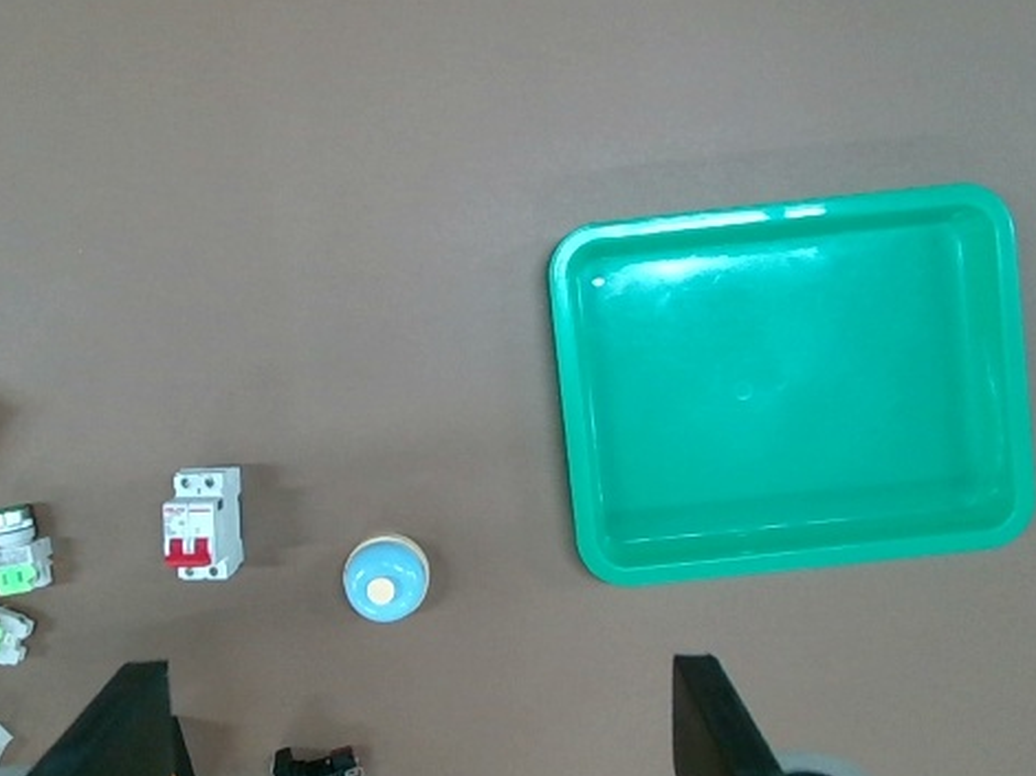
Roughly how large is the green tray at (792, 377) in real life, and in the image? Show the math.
Physical size ≈ 33.3 cm
Opposite edges: (564, 409), (1023, 360)
Size in pixels = √((1023 − 564)² + (409 − 360)²) = 462 px
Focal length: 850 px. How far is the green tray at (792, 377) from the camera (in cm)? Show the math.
Depth = focal length × physical size / size in pixels = 850 × 33.3 / 462 = 61.3 cm
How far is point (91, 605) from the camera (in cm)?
65.8
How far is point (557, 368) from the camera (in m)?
0.619
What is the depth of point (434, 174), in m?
0.635
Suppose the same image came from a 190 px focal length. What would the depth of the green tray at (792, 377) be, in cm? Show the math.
Depth = focal length × physical size / size in pixels = 190 × 33.3 / 462 = 13.7 cm
